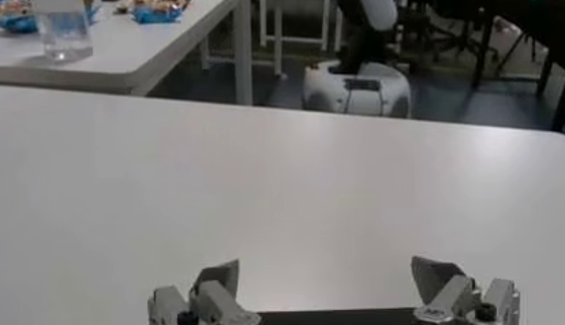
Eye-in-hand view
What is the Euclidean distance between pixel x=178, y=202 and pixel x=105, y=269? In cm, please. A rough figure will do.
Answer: 9 cm
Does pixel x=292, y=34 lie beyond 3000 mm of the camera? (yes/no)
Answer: yes
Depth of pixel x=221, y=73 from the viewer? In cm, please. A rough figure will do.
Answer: 320 cm
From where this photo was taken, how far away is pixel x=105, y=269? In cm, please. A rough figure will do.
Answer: 33 cm
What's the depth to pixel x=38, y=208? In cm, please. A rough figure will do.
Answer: 40 cm
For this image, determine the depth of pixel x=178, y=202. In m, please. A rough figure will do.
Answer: 0.41 m
